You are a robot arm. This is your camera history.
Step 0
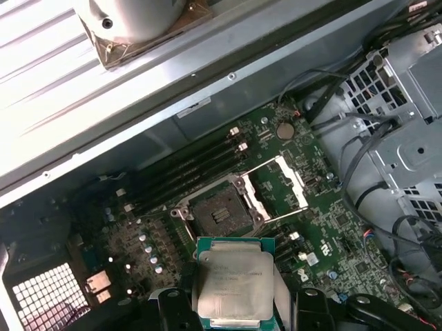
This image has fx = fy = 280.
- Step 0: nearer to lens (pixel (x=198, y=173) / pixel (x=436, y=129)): pixel (x=436, y=129)
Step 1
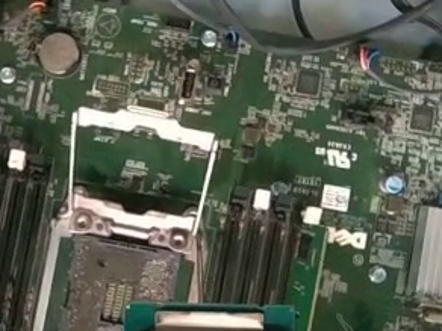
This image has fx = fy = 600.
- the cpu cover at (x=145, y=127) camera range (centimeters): 29.1
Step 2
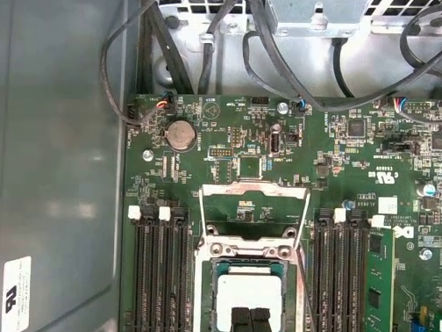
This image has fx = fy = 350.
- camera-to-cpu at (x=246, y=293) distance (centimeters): 22.7
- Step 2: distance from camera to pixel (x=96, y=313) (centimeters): 20.9
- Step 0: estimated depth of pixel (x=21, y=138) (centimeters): 35.8
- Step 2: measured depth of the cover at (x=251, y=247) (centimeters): 23.2
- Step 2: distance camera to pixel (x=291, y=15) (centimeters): 16.9
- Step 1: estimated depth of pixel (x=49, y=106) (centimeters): 28.9
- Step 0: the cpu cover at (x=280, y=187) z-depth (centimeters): 32.3
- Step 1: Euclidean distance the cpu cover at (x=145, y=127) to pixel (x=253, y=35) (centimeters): 6.9
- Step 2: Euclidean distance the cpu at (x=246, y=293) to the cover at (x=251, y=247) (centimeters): 3.0
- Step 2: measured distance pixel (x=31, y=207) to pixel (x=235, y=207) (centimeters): 13.2
